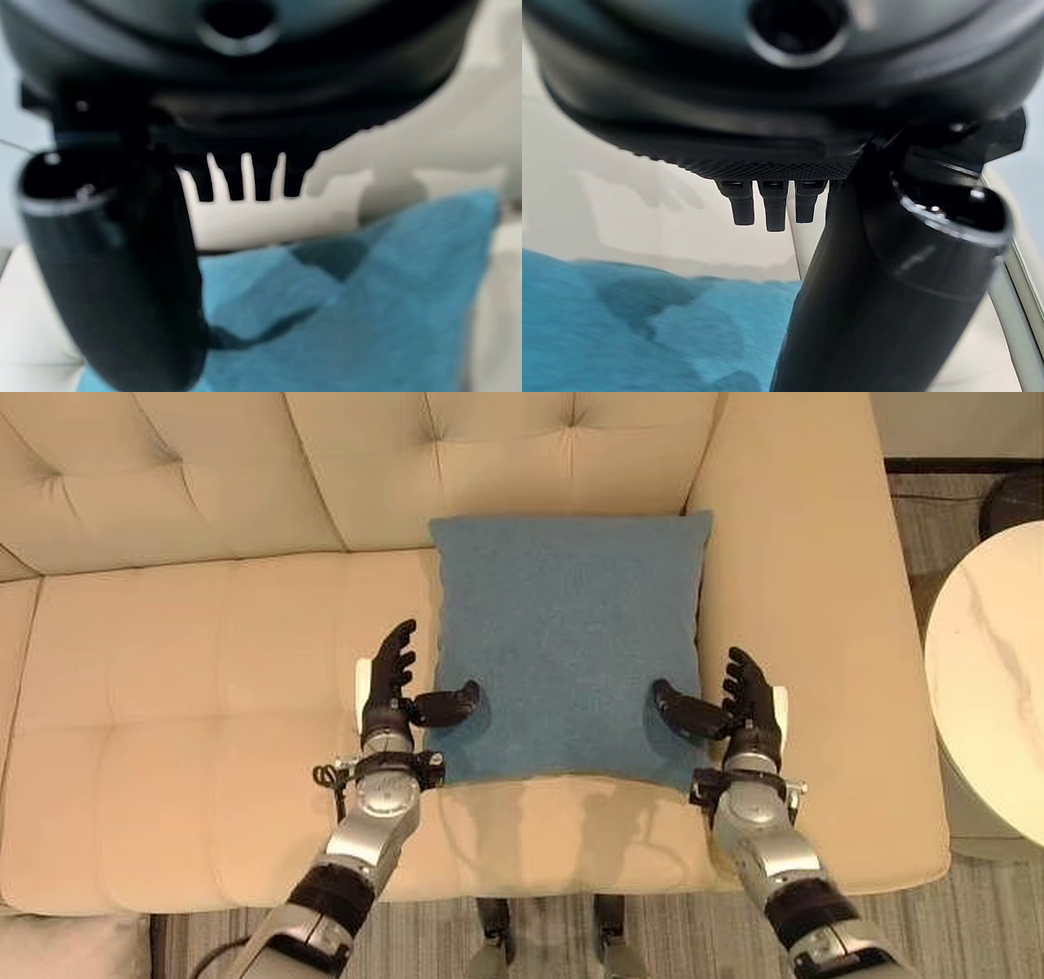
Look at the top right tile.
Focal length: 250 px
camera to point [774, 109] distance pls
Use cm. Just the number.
5.0
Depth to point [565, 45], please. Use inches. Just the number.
1.7
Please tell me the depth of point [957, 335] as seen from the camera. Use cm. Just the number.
6.3
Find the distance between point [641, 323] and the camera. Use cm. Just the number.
13.6
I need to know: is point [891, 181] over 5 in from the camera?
no
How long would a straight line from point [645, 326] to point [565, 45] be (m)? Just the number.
0.139
